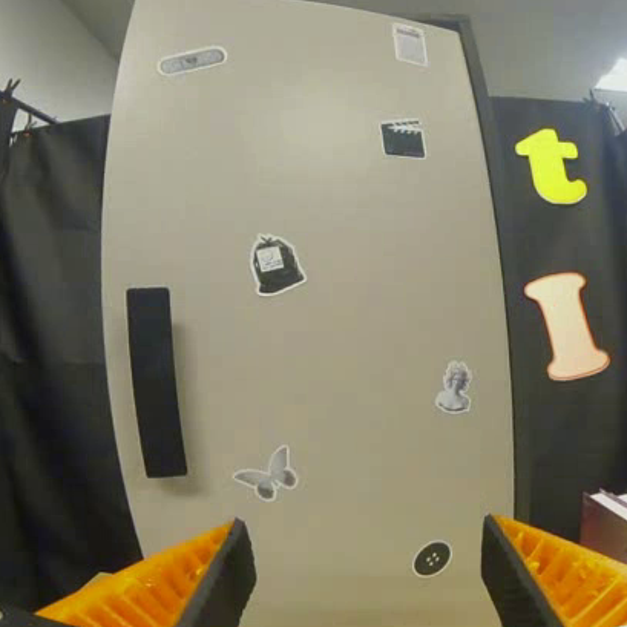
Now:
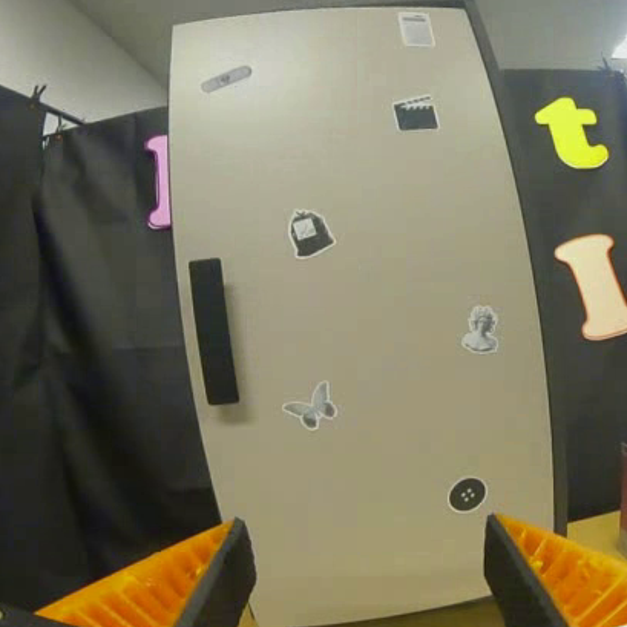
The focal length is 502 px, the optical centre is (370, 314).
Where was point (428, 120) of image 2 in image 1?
[415, 145]
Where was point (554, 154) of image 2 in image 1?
[532, 187]
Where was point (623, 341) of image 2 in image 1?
[589, 383]
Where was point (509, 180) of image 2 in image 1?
[489, 212]
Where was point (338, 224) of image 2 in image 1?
[307, 258]
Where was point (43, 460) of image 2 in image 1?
out of view
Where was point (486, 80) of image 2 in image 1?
[473, 106]
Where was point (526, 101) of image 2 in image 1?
[510, 131]
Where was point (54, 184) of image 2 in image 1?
[17, 184]
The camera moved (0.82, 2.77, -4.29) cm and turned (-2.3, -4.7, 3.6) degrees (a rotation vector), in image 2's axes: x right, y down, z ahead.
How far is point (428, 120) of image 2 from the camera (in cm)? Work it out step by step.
In image 1: (415, 145)
Lens distortion: too large to triangulate
Depth ≈ 46.9 cm
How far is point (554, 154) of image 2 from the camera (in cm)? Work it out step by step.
In image 1: (532, 187)
Lens distortion: too large to triangulate
Depth ≈ 112.5 cm
